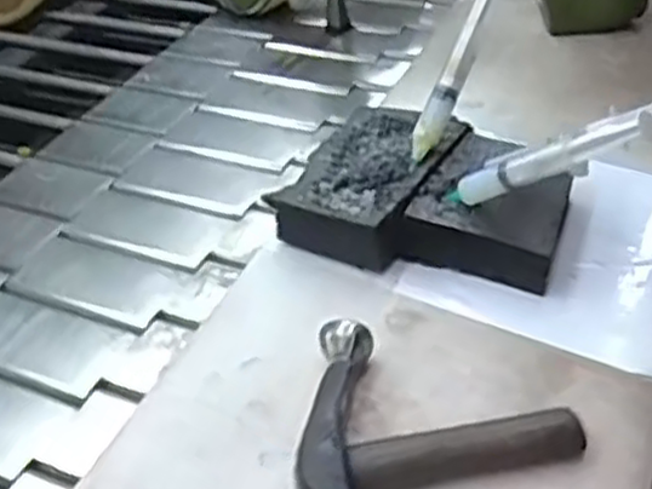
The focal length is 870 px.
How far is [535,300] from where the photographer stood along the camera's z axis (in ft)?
1.58

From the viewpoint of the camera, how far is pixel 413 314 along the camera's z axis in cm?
48.7

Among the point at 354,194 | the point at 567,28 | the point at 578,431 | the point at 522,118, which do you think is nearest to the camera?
the point at 578,431

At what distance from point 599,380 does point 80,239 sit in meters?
0.40

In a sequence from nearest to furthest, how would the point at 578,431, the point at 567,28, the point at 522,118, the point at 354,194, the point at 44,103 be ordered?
the point at 578,431 < the point at 354,194 < the point at 522,118 < the point at 567,28 < the point at 44,103

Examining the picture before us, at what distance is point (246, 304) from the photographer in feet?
1.67

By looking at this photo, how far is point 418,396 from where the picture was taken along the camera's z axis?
1.449 feet

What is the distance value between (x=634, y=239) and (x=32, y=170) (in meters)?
0.50

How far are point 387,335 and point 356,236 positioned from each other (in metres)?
0.06

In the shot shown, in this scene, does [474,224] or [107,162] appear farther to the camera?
[107,162]

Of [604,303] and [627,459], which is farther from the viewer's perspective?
[604,303]

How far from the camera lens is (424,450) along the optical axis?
397 mm

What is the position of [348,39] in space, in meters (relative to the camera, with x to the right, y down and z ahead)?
(0.023, -0.212, 0.886)

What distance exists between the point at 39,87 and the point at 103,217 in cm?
25.9

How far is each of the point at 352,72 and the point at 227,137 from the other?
0.15 metres

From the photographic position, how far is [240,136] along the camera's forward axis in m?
0.75

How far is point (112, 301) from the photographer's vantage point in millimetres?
600

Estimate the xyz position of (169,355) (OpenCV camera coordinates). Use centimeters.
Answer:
(-10.0, 7.0, 55.6)

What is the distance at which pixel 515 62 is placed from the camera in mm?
689

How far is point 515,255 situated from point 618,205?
0.338 feet

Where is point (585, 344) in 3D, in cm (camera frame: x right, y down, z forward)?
(13.8, 5.3, 45.8)

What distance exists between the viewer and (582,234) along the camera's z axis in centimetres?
52.0
